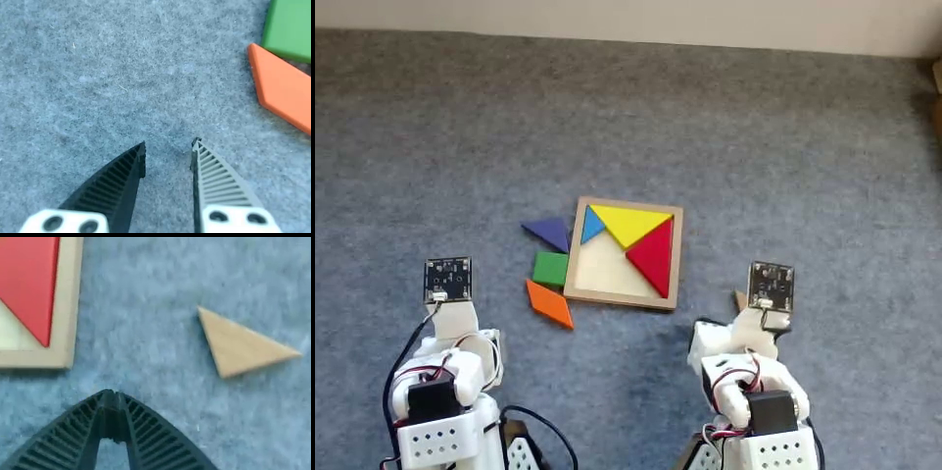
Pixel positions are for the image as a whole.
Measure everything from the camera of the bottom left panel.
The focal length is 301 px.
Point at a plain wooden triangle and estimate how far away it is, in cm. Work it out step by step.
Pixel: (242, 346)
Edge pixels: (228, 377), (250, 329)
Apparent size = sqrt((250 - 228)^2 + (377 - 329)^2) = 53 px
Physical size: about 2.2 cm
Depth = focal length * physical size / apparent size = 301 * 2.2 / 53 = 12.5 cm
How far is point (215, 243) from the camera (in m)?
0.149
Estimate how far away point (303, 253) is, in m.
0.140
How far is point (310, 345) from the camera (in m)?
0.132
